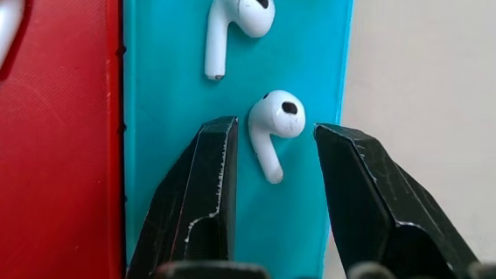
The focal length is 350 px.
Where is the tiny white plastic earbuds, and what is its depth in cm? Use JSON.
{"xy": [275, 130], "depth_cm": 10.8}
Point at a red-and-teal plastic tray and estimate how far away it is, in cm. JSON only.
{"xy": [57, 191], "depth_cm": 9.7}
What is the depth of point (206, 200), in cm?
6.3
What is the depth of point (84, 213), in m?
0.099
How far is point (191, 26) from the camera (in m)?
0.099
